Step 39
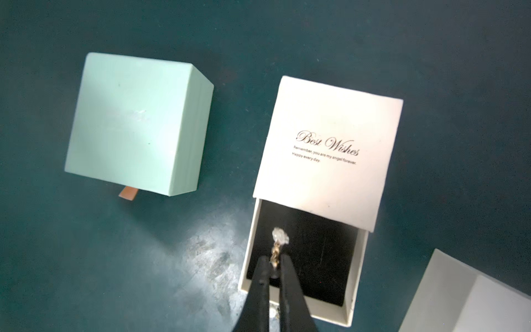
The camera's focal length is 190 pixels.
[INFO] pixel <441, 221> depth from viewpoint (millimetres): 146
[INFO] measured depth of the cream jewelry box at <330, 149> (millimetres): 125
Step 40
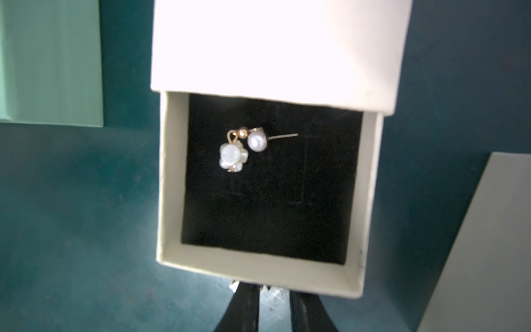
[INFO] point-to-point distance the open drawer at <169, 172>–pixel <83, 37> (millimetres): 87
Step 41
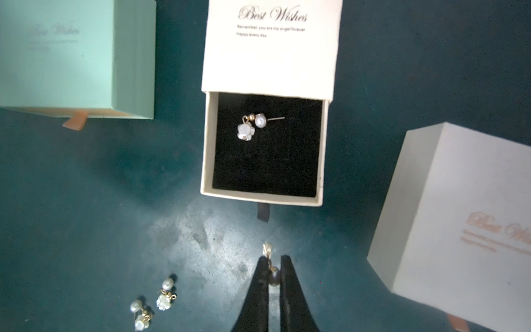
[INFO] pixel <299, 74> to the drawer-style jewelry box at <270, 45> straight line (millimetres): 24
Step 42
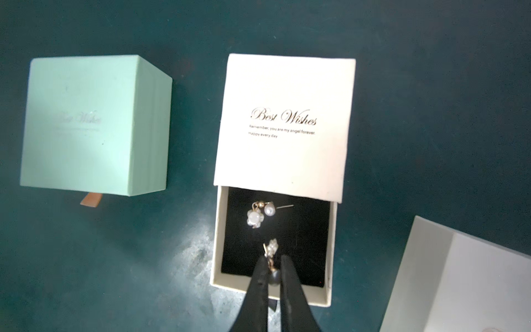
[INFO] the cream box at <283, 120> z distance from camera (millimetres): 120
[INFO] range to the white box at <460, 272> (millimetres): 105
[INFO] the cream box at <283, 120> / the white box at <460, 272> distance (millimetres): 130
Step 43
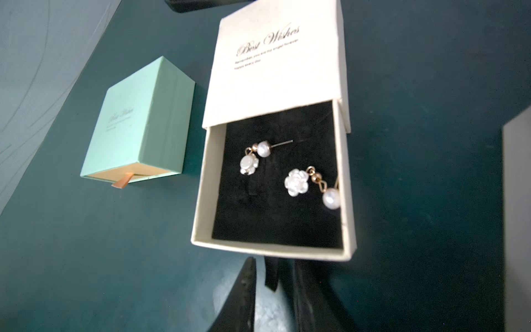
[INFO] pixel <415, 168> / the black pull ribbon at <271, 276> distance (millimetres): 92
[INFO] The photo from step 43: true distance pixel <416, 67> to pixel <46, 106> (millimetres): 638
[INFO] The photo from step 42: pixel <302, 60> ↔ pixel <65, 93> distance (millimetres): 181
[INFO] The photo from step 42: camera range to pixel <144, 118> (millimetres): 142
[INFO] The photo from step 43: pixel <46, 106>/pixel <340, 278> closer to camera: pixel <340, 278>
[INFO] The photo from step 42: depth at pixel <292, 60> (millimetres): 122
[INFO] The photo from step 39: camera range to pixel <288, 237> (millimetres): 138
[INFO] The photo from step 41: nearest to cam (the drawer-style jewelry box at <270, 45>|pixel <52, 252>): drawer-style jewelry box at <270, 45>
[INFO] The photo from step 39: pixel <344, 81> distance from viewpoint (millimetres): 162
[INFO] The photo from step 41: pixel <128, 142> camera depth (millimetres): 164
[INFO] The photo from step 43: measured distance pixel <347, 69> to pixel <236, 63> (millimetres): 73
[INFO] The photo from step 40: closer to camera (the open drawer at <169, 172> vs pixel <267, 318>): open drawer at <169, 172>
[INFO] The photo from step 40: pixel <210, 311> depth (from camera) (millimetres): 111
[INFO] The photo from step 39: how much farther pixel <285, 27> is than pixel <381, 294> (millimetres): 24
